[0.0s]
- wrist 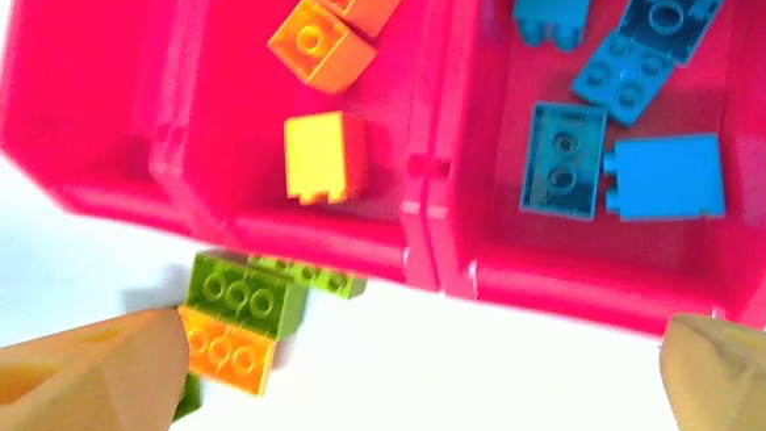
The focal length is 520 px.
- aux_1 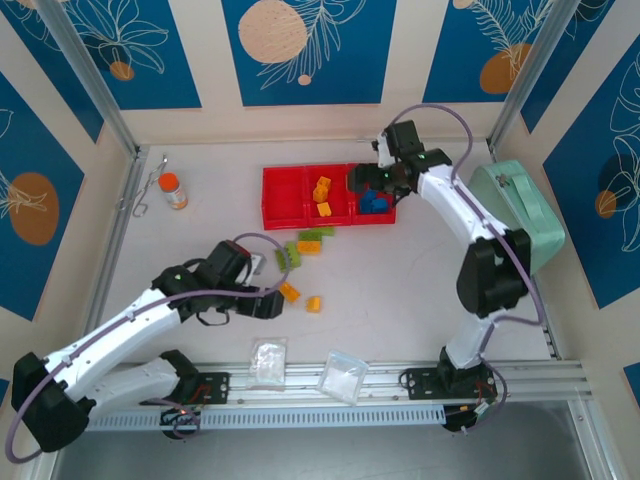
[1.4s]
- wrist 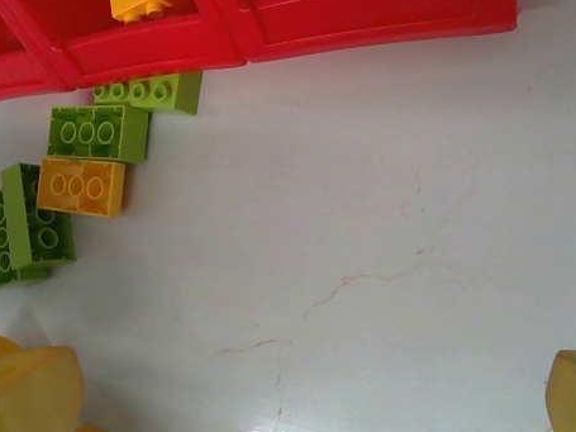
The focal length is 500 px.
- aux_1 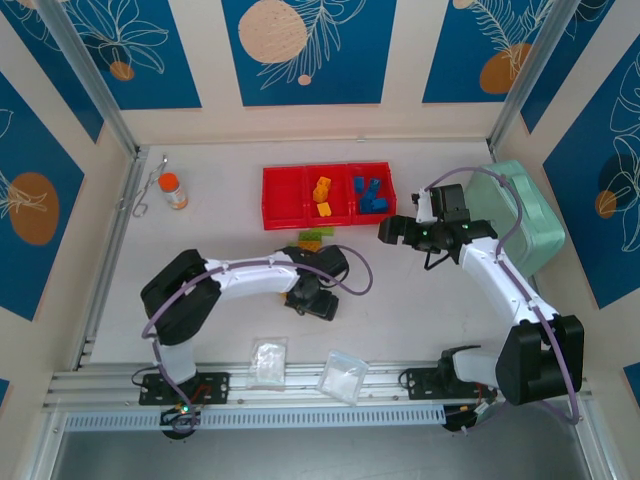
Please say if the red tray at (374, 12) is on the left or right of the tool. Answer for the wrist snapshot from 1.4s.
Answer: right
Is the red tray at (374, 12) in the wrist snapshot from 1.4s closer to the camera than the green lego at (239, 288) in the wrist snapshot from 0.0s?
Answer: Yep
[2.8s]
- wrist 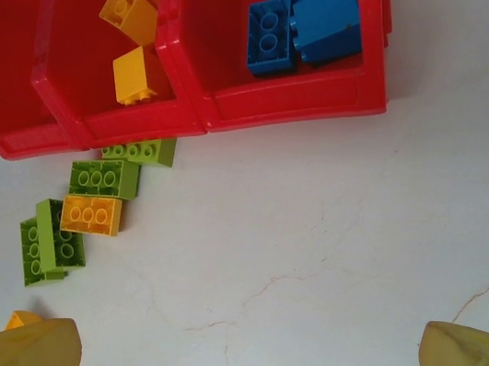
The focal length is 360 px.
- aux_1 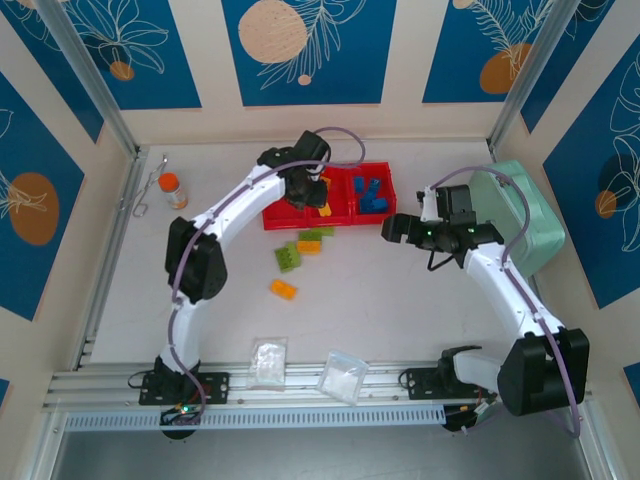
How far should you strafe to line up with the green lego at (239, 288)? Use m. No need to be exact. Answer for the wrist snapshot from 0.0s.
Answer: 0.10 left
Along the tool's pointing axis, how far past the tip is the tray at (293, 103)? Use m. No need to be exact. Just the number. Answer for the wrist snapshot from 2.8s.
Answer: 0.16
